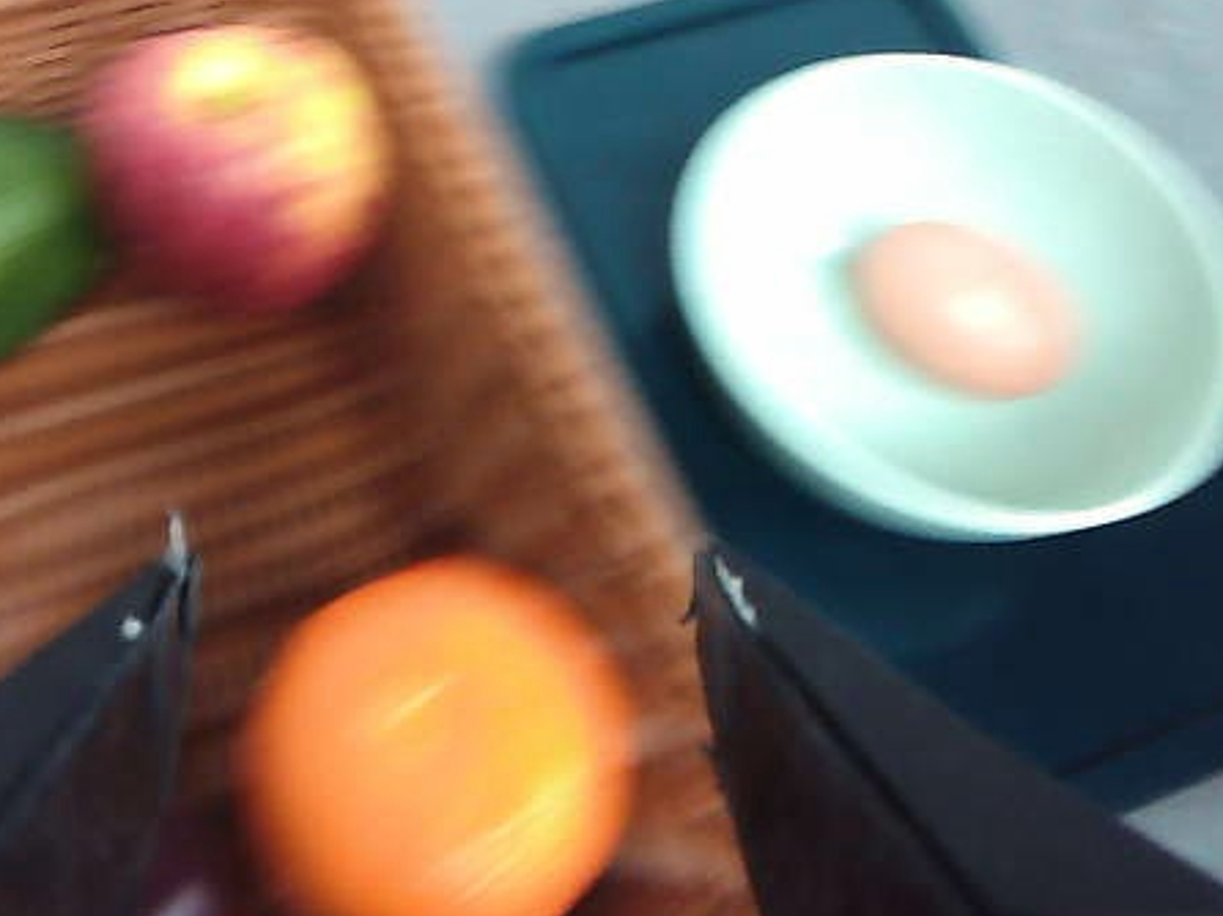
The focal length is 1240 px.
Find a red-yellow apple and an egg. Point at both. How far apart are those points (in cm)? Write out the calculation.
Red-yellow apple: pixel (237, 138), depth ~ 30.1 cm
Egg: pixel (966, 305), depth ~ 36.9 cm
Offset across the image ~ 20.8 cm
Depth offset = 36.9 - 30.1 = 6.8 cm
Total distance = sqrt(offset across the image**2 + depth offset**2) = sqrt(20.8**2 + 6.8**2) = 21.9 cm
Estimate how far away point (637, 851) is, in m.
0.273
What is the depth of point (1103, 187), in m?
0.355
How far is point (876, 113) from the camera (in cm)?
36.4
